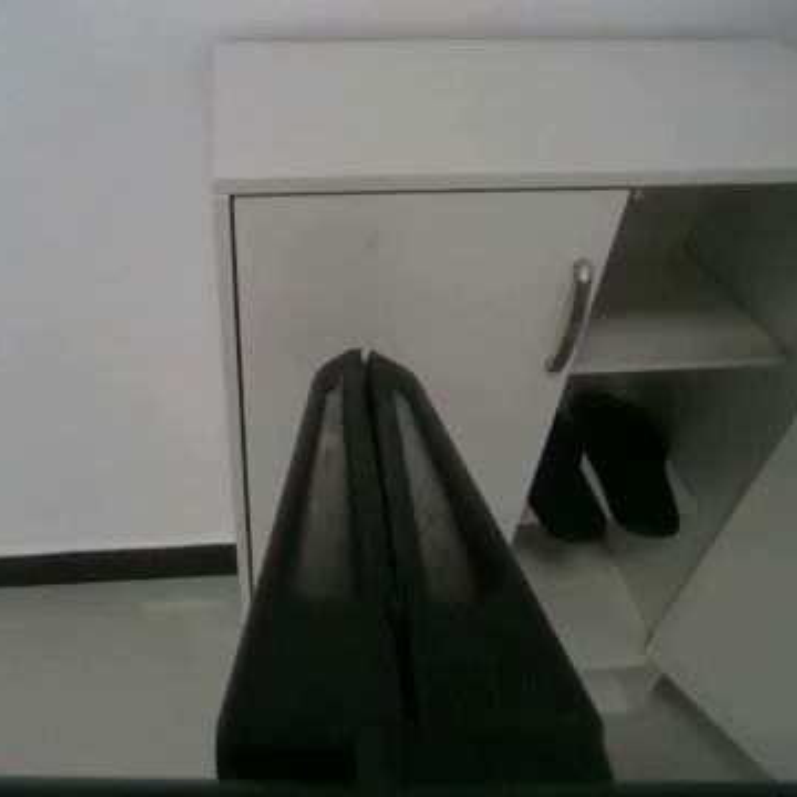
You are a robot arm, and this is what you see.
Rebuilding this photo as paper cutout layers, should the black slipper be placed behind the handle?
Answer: Yes
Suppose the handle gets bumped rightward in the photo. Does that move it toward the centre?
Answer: No
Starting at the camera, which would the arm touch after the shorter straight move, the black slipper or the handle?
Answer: The handle
